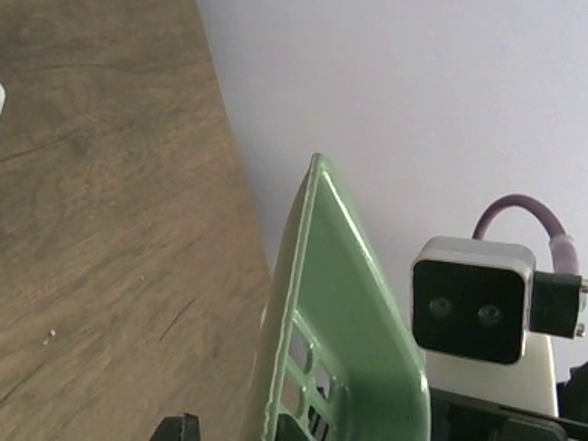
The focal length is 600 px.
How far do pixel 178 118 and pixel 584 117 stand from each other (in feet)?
1.215

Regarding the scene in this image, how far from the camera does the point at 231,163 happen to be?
1.980 feet

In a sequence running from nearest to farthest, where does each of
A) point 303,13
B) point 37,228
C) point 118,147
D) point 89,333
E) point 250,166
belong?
point 37,228 → point 89,333 → point 118,147 → point 303,13 → point 250,166

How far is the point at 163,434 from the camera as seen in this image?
0.081 metres

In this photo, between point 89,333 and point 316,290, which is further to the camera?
point 89,333

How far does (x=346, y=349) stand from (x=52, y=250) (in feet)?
0.779

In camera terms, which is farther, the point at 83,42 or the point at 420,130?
the point at 420,130

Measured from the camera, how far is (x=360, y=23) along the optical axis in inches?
23.43

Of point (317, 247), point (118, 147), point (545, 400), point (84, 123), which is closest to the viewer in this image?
point (317, 247)

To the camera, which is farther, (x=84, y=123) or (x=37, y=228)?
(x=84, y=123)

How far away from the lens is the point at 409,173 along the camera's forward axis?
63.6cm

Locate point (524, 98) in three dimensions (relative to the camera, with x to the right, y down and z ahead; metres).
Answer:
(0.213, -0.113, 0.587)

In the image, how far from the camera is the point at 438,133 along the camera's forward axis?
2.020ft

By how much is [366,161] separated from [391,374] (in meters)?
0.494

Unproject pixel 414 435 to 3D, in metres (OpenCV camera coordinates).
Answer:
(0.031, 0.056, 0.158)

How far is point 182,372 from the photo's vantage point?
1.498 ft

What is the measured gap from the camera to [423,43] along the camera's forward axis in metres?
0.589

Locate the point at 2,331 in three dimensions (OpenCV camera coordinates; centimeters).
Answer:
(-15.0, 5.7, 29.2)

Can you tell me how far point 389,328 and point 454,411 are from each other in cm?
9.7

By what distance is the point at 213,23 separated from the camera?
0.626 meters

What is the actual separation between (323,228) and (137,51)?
374 millimetres

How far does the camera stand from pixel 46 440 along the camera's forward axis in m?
0.309

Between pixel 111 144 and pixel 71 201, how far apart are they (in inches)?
2.54
